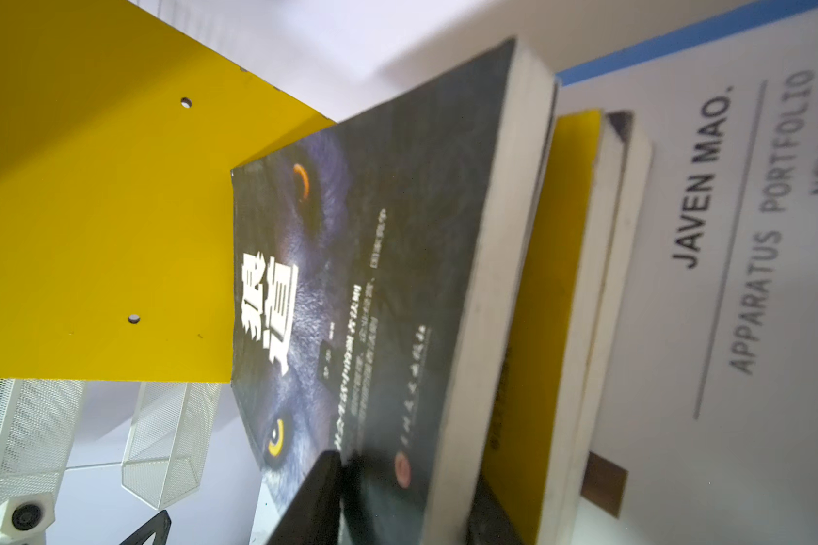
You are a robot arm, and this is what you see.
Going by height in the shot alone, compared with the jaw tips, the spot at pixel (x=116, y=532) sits lower.
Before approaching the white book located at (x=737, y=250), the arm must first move 83 millimeters right and 59 millimeters up.
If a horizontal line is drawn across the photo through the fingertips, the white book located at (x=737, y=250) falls above it.
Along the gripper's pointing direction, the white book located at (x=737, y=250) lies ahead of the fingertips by 9 millimeters.
